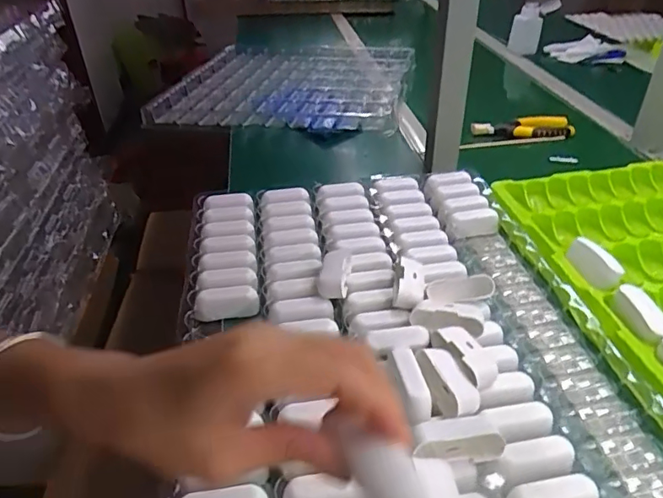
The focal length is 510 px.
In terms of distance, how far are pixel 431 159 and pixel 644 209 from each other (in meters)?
0.285

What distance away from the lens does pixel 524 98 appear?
1.308 metres

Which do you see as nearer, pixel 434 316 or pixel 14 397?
pixel 14 397

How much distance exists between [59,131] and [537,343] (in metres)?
0.940

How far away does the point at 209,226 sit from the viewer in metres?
0.614

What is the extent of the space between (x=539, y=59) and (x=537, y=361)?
0.956 m

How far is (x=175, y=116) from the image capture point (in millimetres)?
934

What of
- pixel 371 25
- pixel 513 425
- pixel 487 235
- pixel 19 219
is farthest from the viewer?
pixel 371 25

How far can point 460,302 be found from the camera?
1.586 feet

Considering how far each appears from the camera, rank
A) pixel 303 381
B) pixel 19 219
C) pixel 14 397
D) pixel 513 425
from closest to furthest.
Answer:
1. pixel 303 381
2. pixel 14 397
3. pixel 513 425
4. pixel 19 219

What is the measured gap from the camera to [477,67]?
1.188 meters

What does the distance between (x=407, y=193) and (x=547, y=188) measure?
0.191 m

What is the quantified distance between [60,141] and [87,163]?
15.8 cm

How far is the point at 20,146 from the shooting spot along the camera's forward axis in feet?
2.822

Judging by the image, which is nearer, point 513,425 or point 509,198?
point 513,425

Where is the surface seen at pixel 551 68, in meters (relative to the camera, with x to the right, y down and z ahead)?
(0.498, -0.408, 1.163)

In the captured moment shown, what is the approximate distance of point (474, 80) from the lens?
3.998 ft

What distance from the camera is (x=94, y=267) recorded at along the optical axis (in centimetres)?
105.7

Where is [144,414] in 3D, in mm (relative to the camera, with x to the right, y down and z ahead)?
(-81, 72, 224)

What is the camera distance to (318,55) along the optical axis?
1.189 m

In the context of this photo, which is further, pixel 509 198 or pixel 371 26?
pixel 371 26

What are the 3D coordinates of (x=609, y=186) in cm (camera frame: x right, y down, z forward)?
(38.1, -8.6, 70.4)

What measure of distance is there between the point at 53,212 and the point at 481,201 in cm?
74.9
